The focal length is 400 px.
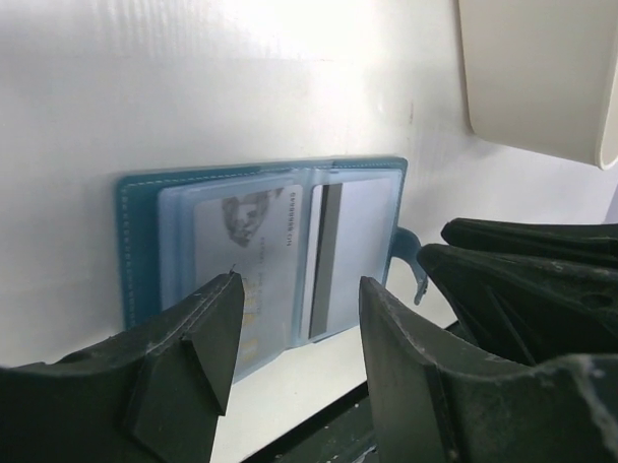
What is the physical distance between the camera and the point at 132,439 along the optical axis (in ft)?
0.21

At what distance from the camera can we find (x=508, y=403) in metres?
0.04

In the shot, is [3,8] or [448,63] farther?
[448,63]

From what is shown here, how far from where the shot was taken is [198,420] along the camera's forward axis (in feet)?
0.31

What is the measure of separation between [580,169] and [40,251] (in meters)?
0.50

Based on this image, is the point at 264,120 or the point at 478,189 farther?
the point at 478,189

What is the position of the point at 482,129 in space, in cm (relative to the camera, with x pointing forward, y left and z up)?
(24.8, -10.9, 6.4)

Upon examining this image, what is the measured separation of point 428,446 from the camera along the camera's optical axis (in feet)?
0.21

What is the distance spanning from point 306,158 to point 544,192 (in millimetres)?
310

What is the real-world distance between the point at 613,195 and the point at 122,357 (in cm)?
69.0

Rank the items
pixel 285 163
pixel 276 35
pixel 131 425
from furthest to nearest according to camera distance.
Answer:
pixel 285 163 > pixel 276 35 > pixel 131 425

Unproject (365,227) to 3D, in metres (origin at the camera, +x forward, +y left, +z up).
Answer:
(0.218, -0.031, 0.002)

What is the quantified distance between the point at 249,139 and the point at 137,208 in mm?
51

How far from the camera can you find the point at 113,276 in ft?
0.47

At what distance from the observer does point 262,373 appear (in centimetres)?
21.3

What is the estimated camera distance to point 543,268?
0.523 ft

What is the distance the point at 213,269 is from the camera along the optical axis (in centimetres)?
15.9

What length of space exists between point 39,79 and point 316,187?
0.11 metres

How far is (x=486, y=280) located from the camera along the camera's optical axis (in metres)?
0.17

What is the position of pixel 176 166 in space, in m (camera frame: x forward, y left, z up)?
(0.144, 0.048, 0.024)

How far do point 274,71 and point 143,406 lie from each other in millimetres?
130

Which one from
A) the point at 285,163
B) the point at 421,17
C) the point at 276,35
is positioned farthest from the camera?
the point at 421,17

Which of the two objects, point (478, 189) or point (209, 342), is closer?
point (209, 342)
